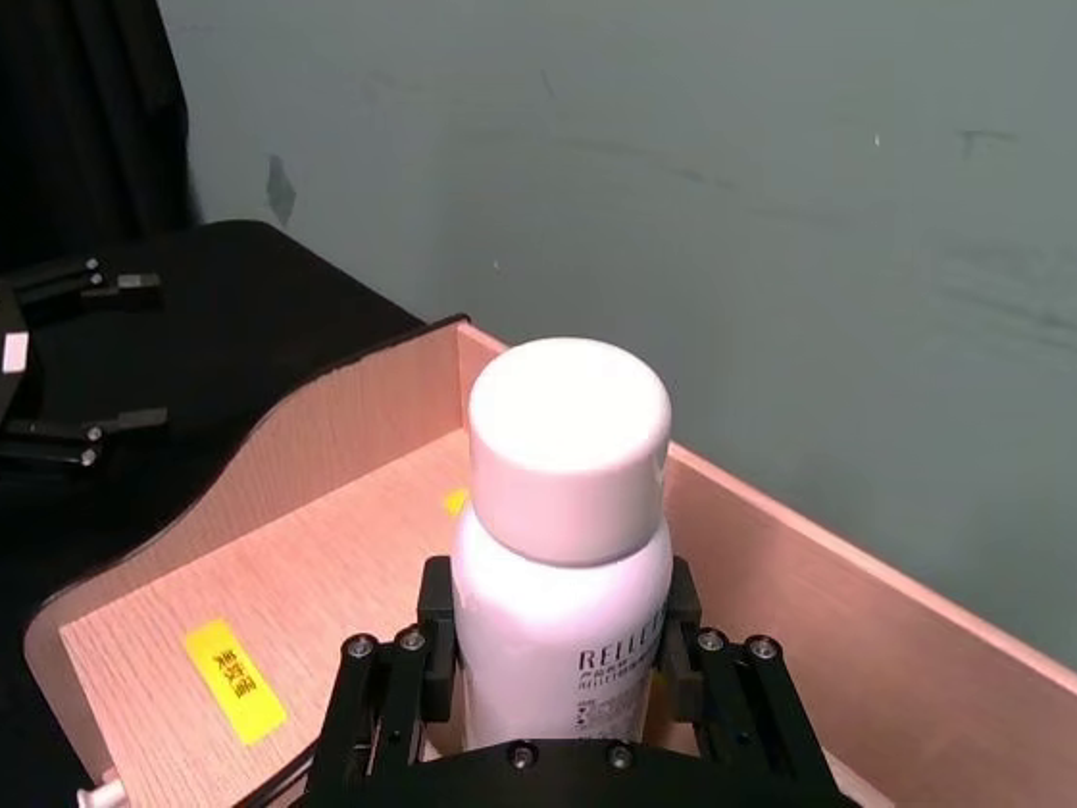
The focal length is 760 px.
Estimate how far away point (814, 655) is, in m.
0.23
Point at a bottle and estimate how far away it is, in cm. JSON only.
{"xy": [560, 553], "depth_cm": 12.0}
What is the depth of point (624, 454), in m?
0.11
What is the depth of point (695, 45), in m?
0.34
